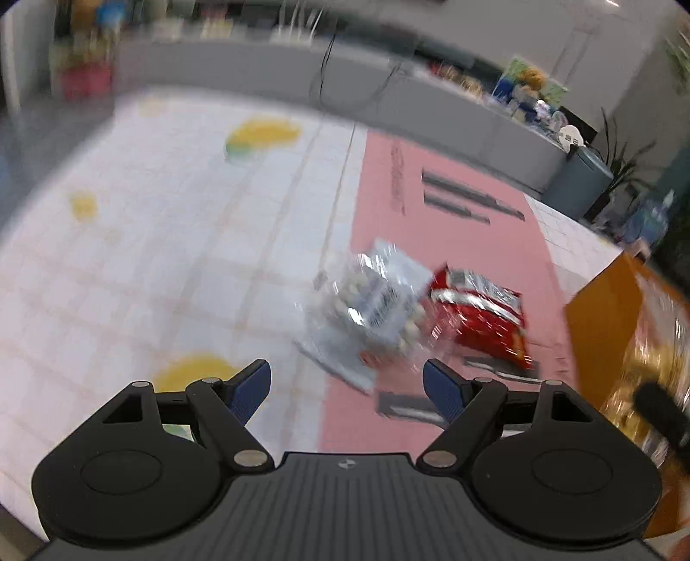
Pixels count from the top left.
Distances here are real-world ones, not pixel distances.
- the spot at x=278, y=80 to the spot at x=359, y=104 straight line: 37.8 centimetres
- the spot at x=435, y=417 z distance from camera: 22.1 centimetres
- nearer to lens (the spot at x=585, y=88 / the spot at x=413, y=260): The spot at x=413, y=260
